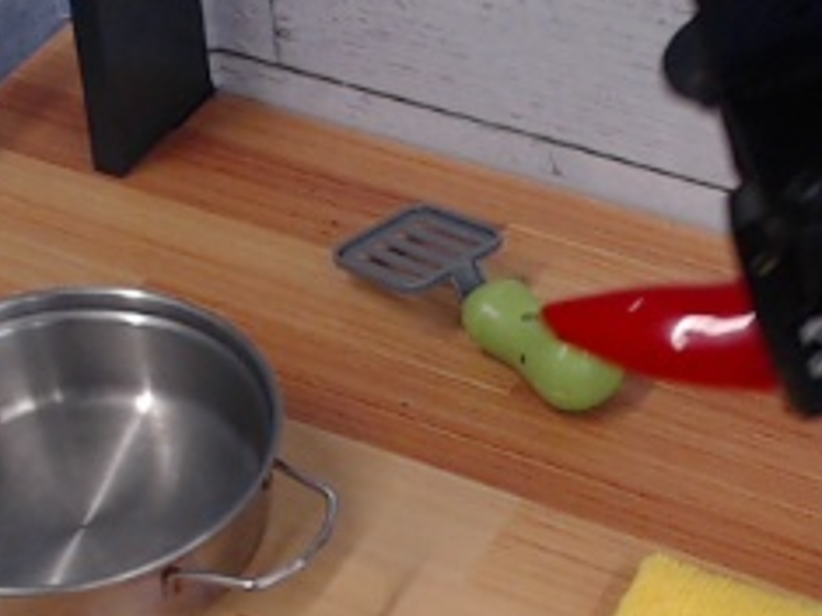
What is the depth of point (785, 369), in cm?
35.2
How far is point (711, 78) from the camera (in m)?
0.335
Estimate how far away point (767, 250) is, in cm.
33.0
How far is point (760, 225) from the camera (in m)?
0.329
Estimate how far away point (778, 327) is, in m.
0.341
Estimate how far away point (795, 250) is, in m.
0.330
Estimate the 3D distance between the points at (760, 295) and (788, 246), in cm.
1.0
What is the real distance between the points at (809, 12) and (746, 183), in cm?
6.2
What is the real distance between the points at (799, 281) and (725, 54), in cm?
3.7
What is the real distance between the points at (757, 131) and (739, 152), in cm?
5.4
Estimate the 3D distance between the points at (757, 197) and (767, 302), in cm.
1.7
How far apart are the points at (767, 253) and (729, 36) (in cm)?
3.4
